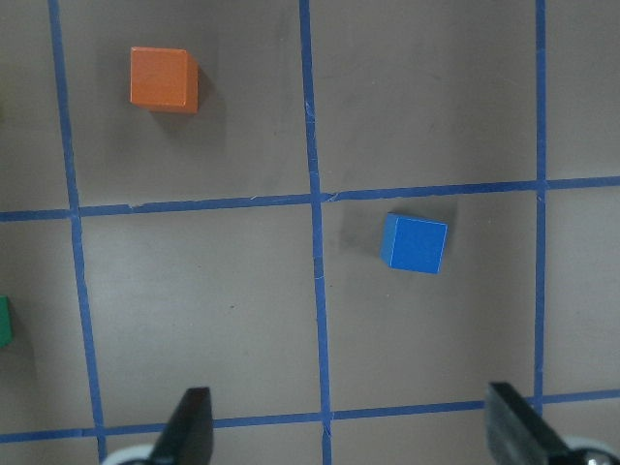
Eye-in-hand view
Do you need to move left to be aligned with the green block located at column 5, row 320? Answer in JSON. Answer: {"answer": true}
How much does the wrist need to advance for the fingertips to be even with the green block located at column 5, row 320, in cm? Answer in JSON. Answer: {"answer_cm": 28.9}
